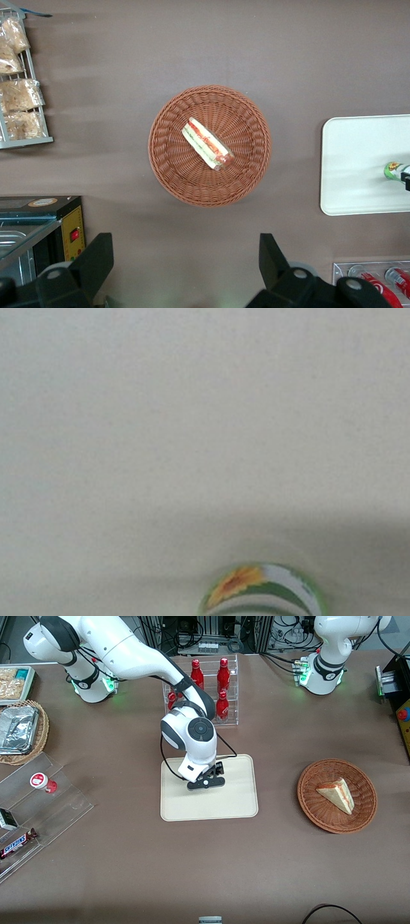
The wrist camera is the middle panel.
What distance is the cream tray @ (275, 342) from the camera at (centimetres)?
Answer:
22.1
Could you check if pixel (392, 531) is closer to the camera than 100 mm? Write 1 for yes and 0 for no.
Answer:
0
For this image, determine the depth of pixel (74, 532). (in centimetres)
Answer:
23.9
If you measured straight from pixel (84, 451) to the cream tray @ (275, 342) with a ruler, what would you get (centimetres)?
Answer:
8.5
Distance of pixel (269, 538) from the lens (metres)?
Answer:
0.228
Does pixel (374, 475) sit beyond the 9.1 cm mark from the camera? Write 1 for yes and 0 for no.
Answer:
1
